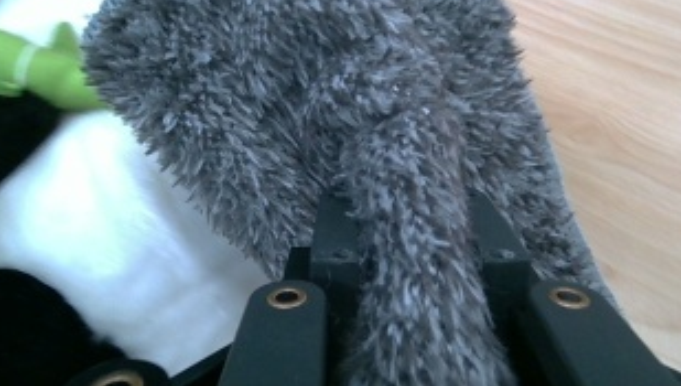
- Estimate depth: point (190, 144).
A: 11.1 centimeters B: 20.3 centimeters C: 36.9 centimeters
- A
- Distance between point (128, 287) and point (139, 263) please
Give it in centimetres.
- 0.7 centimeters
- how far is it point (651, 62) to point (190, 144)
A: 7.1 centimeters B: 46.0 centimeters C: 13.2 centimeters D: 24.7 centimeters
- D
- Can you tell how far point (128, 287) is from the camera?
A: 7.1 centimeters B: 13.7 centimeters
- B
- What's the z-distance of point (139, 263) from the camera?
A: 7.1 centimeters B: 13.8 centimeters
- B
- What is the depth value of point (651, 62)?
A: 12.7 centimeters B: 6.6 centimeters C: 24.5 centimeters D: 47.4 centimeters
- C
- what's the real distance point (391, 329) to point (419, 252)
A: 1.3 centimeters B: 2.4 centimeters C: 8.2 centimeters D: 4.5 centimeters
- A
